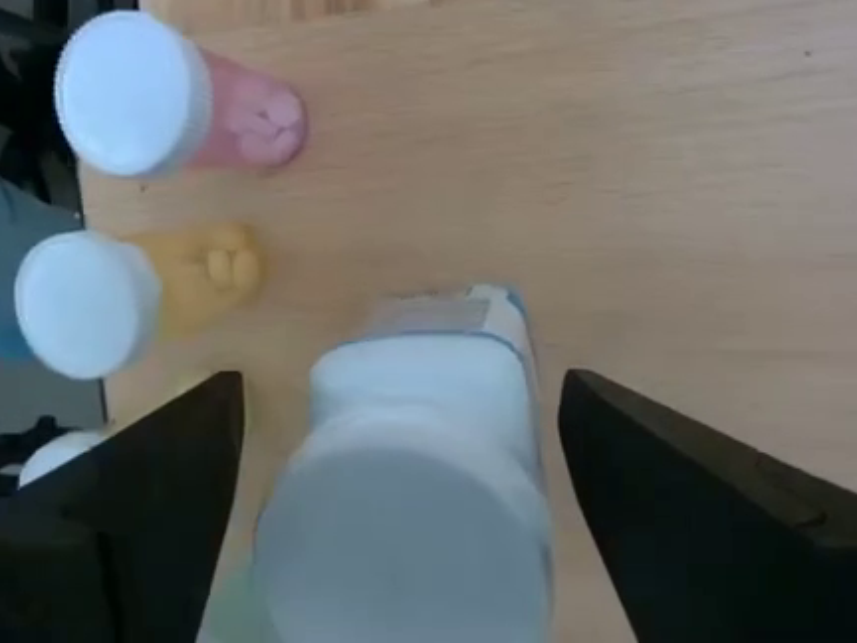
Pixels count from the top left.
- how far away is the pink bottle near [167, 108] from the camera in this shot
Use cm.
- about 10.2 centimetres
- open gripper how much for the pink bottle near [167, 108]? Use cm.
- about 2.0 centimetres
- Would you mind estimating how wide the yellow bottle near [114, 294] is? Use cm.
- about 2.1 centimetres
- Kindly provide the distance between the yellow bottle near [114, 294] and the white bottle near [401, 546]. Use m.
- about 0.064 metres
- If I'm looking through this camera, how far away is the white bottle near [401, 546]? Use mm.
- about 82 millimetres
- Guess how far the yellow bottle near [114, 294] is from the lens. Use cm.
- about 11.1 centimetres
